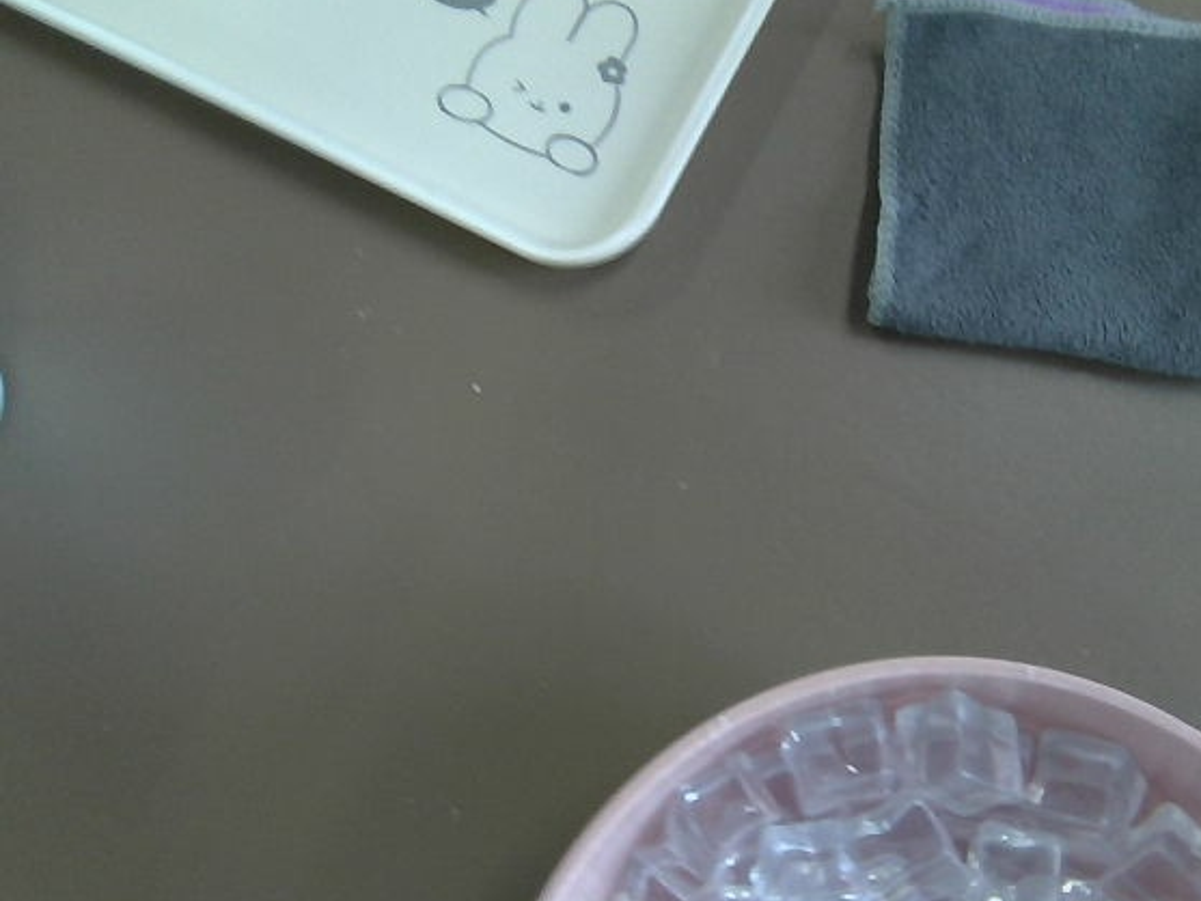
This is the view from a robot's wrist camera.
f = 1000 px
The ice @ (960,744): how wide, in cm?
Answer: Probably around 2.8 centimeters.
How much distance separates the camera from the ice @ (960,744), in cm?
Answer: That's 23.2 centimeters.
